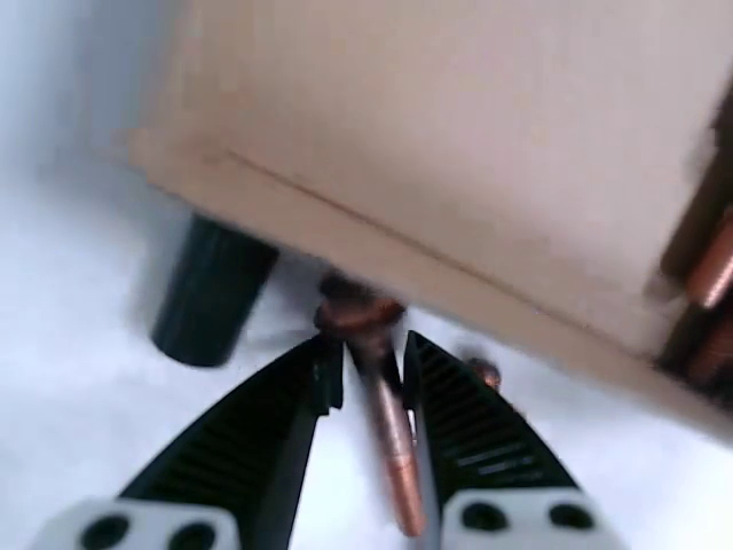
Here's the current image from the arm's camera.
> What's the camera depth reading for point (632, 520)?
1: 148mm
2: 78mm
1: 148mm
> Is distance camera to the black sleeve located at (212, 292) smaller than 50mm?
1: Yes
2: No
2: No
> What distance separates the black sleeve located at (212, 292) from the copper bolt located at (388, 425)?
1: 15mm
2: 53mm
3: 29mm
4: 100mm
2: 53mm
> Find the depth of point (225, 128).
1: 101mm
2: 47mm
1: 101mm
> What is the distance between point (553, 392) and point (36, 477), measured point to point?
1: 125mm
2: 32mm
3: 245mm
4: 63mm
1: 125mm
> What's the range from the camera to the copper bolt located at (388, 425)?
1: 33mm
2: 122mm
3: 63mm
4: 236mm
2: 122mm
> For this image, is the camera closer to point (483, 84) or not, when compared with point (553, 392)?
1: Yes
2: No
1: Yes
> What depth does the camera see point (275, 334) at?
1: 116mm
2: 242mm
1: 116mm
